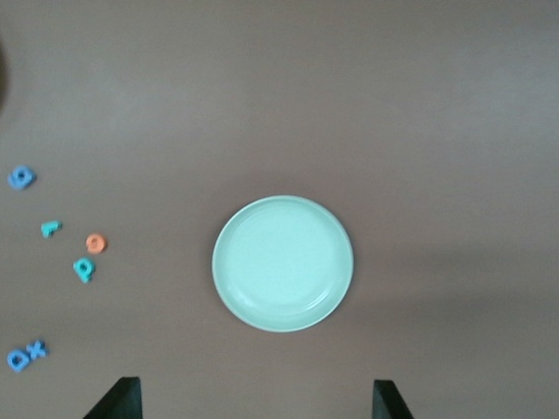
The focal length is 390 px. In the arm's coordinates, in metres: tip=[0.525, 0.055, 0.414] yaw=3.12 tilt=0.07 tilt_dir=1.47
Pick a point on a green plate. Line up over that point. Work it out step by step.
Green plate: pixel (283, 249)
Spot straight below the gripper: (278, 235)
Gap right in the image ~ 0.006 m
Gap up in the image ~ -0.020 m
Image right, in the arm's axes = (cos(yaw), sin(yaw)) = (cos(3.12), sin(3.12)) = (-1.000, 0.022)
Image up, in the arm's axes = (-sin(yaw), cos(yaw)) = (-0.022, -1.000)
Move = gap right * image right + gap up * image up = 0.006 * (-1.000, 0.022) + (-0.020) * (-0.022, -1.000) = (-0.006, 0.020) m
New position = tip + move = (0.525, 0.055) + (-0.006, 0.020) = (0.519, 0.075) m
Distance to move = sqrt((-0.006)**2 + 0.020**2) = 0.021 m
Lined up already (within 0.02 m)? 0.021 >= 0.02, so no
